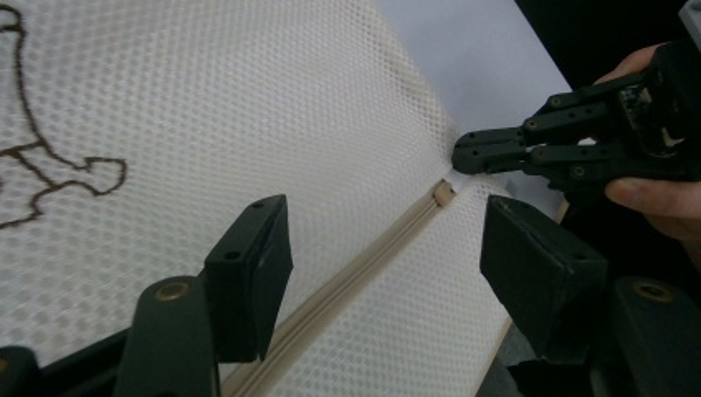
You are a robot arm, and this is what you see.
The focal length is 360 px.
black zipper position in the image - Not visible
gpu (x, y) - Not visible
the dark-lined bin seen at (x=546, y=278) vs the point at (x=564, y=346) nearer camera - Not in the image
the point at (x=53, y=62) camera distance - 0.126 m
